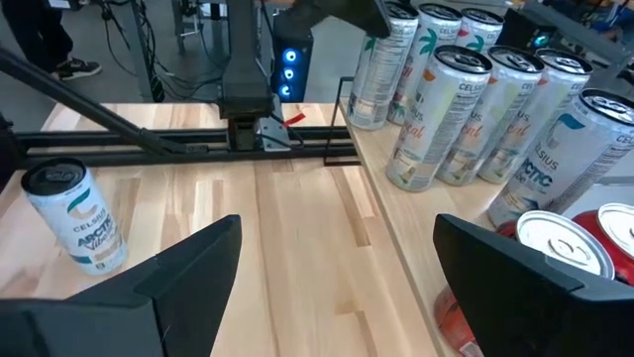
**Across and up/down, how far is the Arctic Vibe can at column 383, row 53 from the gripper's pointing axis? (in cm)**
Right 7 centimetres / up 6 centimetres.

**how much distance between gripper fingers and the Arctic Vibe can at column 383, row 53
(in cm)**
32 centimetres.

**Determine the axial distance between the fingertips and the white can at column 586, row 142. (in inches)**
6 inches.

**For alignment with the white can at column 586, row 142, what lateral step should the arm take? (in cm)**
Right 21 centimetres.

